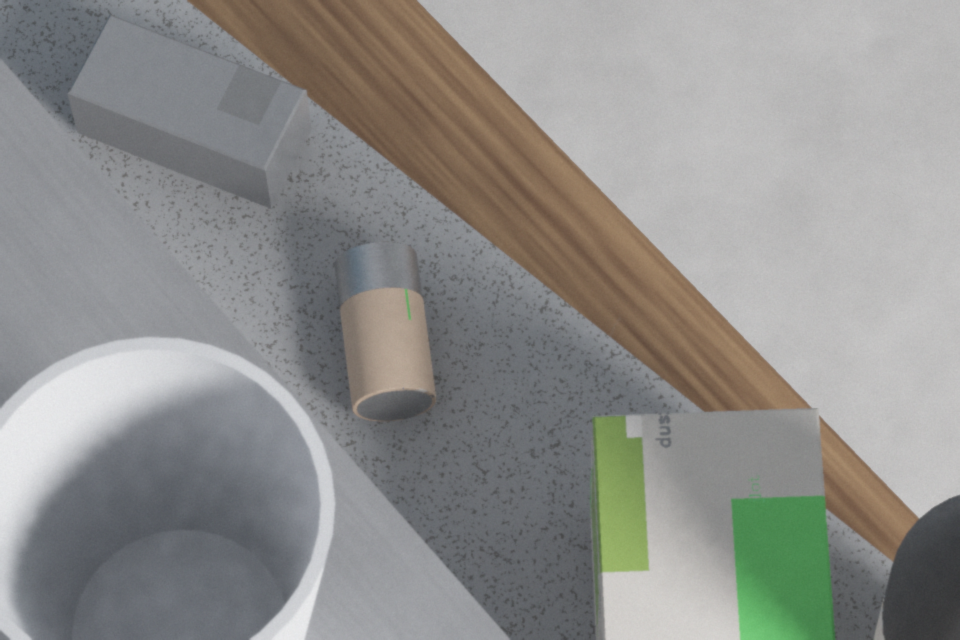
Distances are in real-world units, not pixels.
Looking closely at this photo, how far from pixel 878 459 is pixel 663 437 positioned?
789 mm

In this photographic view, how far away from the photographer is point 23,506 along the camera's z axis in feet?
2.80

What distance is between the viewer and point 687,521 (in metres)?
1.08

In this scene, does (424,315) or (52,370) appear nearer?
(52,370)

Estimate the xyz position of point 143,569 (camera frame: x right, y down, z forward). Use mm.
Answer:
(-80, 59, 903)

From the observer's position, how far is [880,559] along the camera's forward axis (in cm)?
115.9

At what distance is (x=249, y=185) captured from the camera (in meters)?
1.20

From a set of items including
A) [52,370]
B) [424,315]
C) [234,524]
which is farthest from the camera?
[424,315]

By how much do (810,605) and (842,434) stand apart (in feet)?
2.65

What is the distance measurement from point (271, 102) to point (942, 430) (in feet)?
2.47

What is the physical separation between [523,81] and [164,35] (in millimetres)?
763

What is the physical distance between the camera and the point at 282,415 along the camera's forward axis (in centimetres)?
83.5

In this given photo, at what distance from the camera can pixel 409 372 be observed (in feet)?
3.81

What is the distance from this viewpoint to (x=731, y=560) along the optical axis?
1077 mm

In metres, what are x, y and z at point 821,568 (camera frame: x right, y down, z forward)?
(0.097, 0.070, 1.076)

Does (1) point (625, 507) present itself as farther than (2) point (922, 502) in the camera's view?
No

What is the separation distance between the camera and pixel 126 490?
886mm
